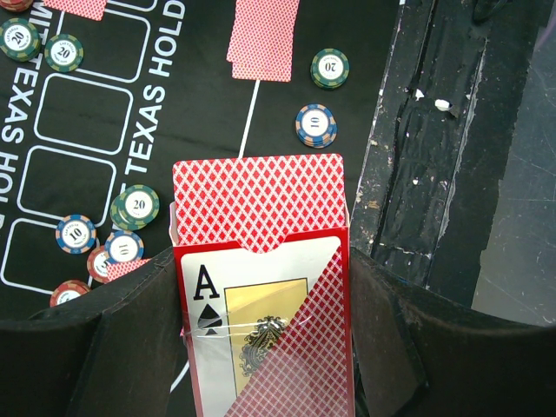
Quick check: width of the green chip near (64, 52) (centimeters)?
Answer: 4.1 cm.
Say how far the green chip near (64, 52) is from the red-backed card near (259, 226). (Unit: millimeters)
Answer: 357 mm.
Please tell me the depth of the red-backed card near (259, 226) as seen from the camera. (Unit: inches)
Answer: 4.9 in.
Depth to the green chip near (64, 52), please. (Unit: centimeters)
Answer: 35.4 cm.
